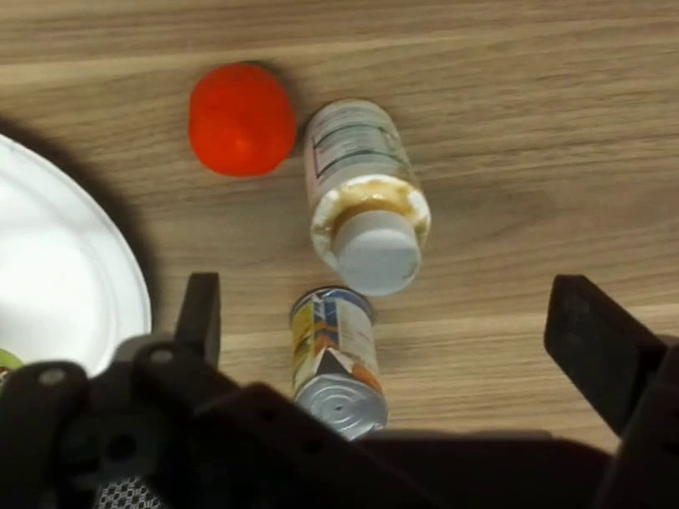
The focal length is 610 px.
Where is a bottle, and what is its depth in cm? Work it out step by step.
Pixel: (370, 226)
Edges: (309, 202), (422, 192)
Size in pixels = √((422 - 309)² + (202 - 192)²) = 113 px
Physical size ≈ 3.8 cm
Distance from the camera = focal length × physical size / size in pixels = 610 × 3.8 / 113 = 20.5 cm
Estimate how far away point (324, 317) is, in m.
0.302
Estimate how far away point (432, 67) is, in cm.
26.1
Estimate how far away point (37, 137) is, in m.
0.279
